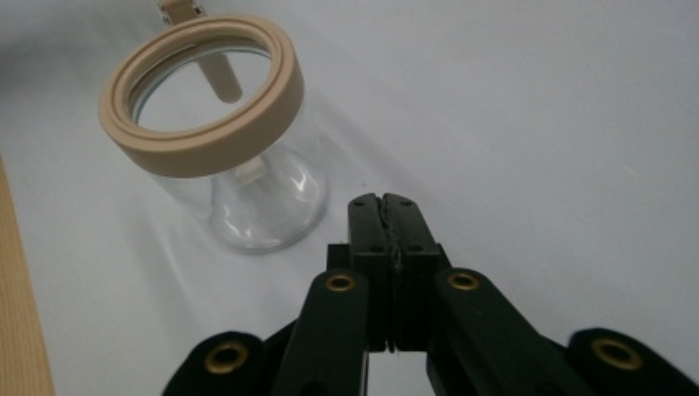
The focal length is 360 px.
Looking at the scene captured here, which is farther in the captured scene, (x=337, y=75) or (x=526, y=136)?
(x=337, y=75)

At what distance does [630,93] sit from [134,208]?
330 millimetres

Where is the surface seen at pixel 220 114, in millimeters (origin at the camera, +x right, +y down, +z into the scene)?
(-94, -61, 261)

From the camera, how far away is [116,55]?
31.1 centimetres

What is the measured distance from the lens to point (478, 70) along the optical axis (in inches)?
10.14

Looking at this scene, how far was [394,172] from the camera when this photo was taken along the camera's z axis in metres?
0.22

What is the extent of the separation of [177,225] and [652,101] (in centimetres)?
30.9

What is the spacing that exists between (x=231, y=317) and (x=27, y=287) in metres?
0.13

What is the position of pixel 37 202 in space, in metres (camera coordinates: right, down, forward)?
(-0.206, 0.003, 0.235)

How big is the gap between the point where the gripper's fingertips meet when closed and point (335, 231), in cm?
9.2

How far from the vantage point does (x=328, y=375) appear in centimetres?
4.9

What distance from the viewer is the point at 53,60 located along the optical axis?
0.32 meters

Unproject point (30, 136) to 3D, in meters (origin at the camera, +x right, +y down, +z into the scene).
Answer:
(-0.240, -0.046, 0.268)

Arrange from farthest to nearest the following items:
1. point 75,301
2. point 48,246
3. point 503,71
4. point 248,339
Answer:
point 503,71 > point 48,246 > point 75,301 > point 248,339

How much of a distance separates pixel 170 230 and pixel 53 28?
11.06 inches

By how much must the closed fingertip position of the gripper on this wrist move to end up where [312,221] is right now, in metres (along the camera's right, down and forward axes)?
(-0.030, 0.007, 0.095)

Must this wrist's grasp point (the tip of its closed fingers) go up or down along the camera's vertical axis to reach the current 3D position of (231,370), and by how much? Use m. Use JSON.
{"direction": "down", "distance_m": 0.019}

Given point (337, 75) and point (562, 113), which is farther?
point (337, 75)

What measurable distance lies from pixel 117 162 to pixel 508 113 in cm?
26.7

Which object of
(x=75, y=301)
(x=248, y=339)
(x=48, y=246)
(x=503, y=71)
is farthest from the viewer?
(x=503, y=71)

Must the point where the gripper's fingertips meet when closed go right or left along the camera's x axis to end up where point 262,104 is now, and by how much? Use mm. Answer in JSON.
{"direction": "left", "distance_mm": 39}

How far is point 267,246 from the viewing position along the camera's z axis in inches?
7.94

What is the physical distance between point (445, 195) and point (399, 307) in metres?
0.14

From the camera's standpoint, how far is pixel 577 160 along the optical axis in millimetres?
211

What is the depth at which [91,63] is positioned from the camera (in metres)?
0.31

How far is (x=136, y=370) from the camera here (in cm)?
17.5

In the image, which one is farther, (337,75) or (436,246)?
(337,75)
